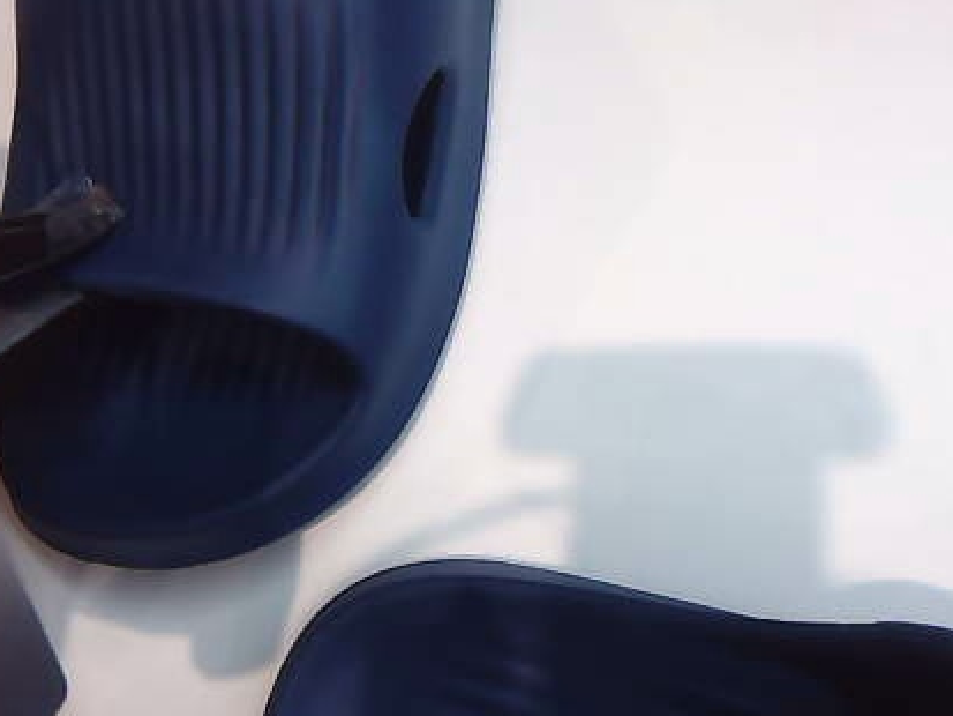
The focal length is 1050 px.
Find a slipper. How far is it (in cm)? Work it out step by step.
Position in the image: (257, 31)
Edge pixels: (9, 179), (474, 207)
Span in the image = √((474 - 9)² + (207 - 179)²) = 466 px
True span ≈ 10.8 cm
Distance from the camera = focal length · true span / span in the image = 1050 · 10.8 / 466 = 24.3 cm
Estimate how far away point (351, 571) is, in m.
0.26
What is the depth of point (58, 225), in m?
0.22
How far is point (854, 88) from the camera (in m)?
0.26
